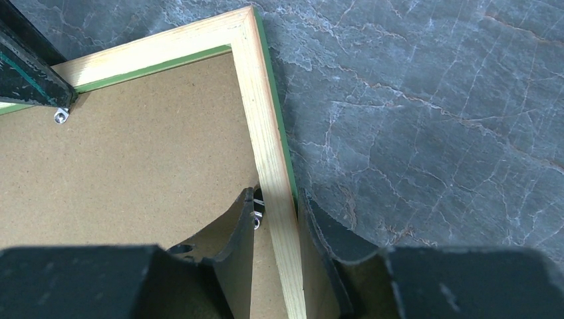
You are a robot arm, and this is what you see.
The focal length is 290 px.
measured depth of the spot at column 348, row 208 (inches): 6.2
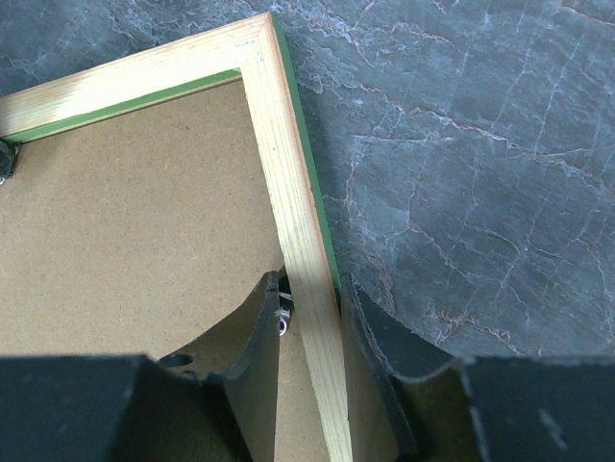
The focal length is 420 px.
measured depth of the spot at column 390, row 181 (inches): 6.1
